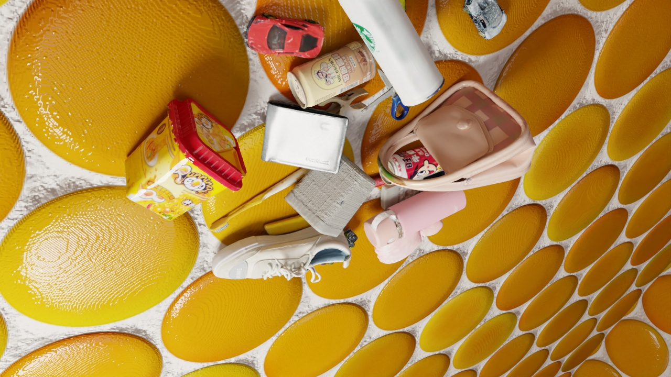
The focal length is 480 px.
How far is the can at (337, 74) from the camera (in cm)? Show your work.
Edge pixels: (291, 92), (372, 55)
True size ≈ 12.5 cm
Size in pixels = sqrt((372 - 291)^2 + (92 - 55)^2) = 89 px
Depth = focal length * true size / size in pixels = 480 * 12.5 / 89 = 67.4 cm
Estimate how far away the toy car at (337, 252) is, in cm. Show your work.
Edge pixels: (320, 264), (355, 233)
True size ≈ 9.0 cm
Size in pixels = sqrt((355 - 320)^2 + (264 - 233)^2) = 47 px
Depth = focal length * true size / size in pixels = 480 * 9.0 / 47 = 91.9 cm
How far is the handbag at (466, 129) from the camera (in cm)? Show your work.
Edge pixels: (379, 150), (535, 149)
True size ≈ 25.9 cm
Size in pixels = sqrt((535 - 379)^2 + (150 - 149)^2) = 156 px
Depth = focal length * true size / size in pixels = 480 * 25.9 / 156 = 79.7 cm
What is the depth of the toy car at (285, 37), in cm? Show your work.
Edge pixels: (245, 33), (323, 42)
True size ≈ 10.2 cm
Size in pixels = sqrt((323 - 245)^2 + (42 - 33)^2) = 79 px
Depth = focal length * true size / size in pixels = 480 * 10.2 / 79 = 62.0 cm
